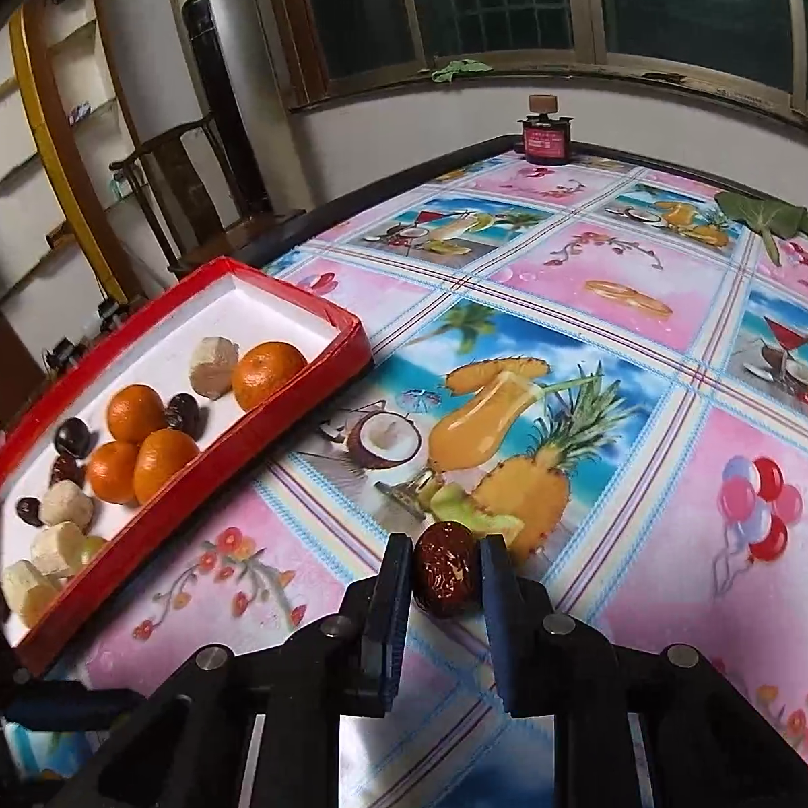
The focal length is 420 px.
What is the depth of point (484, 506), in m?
0.14
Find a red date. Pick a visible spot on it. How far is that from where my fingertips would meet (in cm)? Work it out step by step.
Where the fingertips would meet: pixel (446, 555), depth ≈ 12.9 cm
Red date: pixel (446, 574), depth ≈ 11.2 cm
Ahead = object depth - fingertip depth = 11.2 - 12.9 = -1.7 cm
Right of the fingertips ≈ 0.0 cm
Down from the fingertips ≈ 0.1 cm
Total distance = √(ahead² + right² + down²) = √((-1.7)² + 0.0² + 0.1²) = 1.7 cm
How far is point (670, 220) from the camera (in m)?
0.28
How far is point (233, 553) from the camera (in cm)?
14.6
